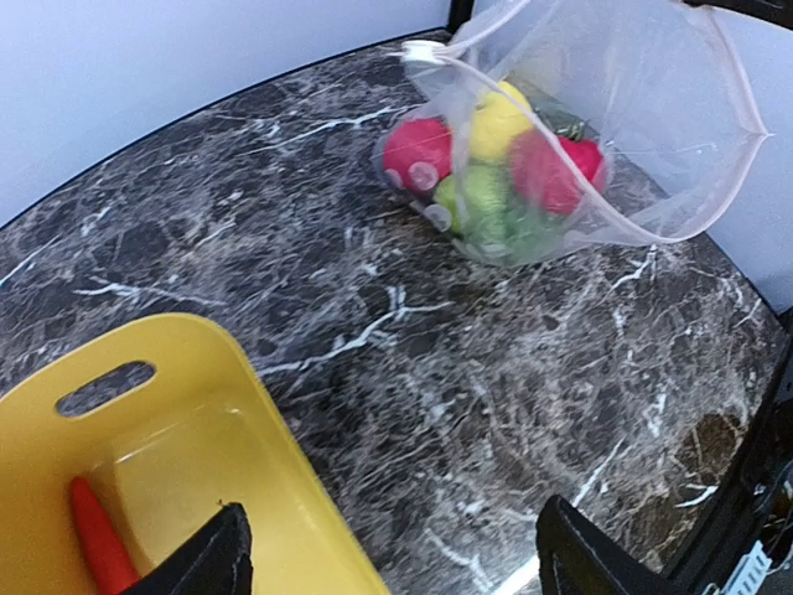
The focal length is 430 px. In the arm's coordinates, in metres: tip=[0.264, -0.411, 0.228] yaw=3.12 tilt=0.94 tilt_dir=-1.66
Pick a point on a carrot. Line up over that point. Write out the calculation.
Carrot: at (105, 557)
Going straight down, the gripper lands at: (368, 522)
Error right in the image ≈ -0.191 m
Error up in the image ≈ -0.047 m
Image right, in the arm's axes = (cos(yaw), sin(yaw)) = (cos(3.12), sin(3.12)) = (-1.000, 0.022)
Image up, in the arm's axes = (-sin(yaw), cos(yaw)) = (-0.022, -1.000)
Move = error right × image right + error up × image up = -0.191 × (-1.000, 0.022) + (-0.047) × (-0.022, -1.000) = (0.192, 0.043) m
Target = tip + move = (0.264, -0.411) + (0.192, 0.043) = (0.456, -0.368) m
Distance to move = √(0.192² + 0.043²) = 0.197 m
Lined up already (within 0.02 m)? 0.197 ≥ 0.02, so no
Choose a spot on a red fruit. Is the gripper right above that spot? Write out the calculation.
Red fruit: at (416, 151)
Going straight down, the gripper lands at: (368, 522)
Error right in the image ≈ 0.038 m
Error up in the image ≈ 0.292 m
Image right, in the arm's axes = (cos(yaw), sin(yaw)) = (cos(3.12), sin(3.12)) = (-1.000, 0.022)
Image up, in the arm's axes = (-sin(yaw), cos(yaw)) = (-0.022, -1.000)
Move = error right × image right + error up × image up = 0.038 × (-1.000, 0.022) + 0.292 × (-0.022, -1.000) = (-0.044, -0.291) m
Target = tip + move = (0.264, -0.411) + (-0.044, -0.291) = (0.220, -0.702) m
Distance to move = √((-0.044)² + (-0.291)²) = 0.294 m
Lined up (within 0.02 m)? 0.294 ≥ 0.02, so no
